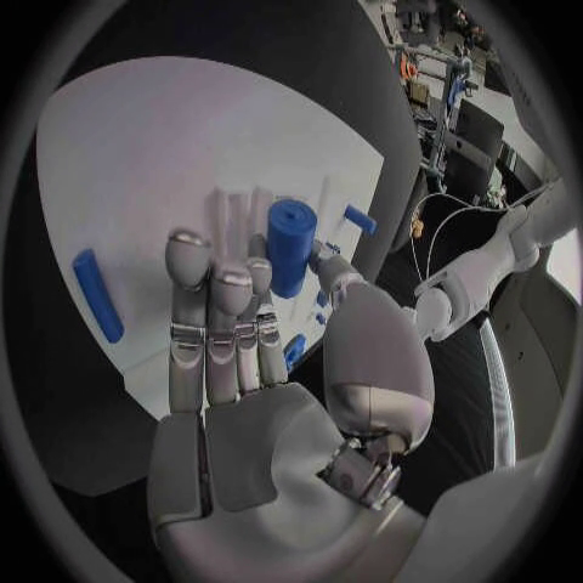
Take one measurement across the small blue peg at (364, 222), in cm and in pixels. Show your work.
Real size ≈ 4.3 cm
Opposite edges: (345, 210), (375, 230)
Apparent size = √((375 − 345)² + (230 − 210)²) = 36 px
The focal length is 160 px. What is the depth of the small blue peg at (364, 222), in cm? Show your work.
Distance = focal length × real size / apparent size = 160 × 4.3 / 36 = 19.1 cm
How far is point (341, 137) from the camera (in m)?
0.139
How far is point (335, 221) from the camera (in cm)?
20.3
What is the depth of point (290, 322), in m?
0.261
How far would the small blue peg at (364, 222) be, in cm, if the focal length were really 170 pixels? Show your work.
Distance = focal length × real size / apparent size = 170 × 4.3 / 36 = 20.3 cm
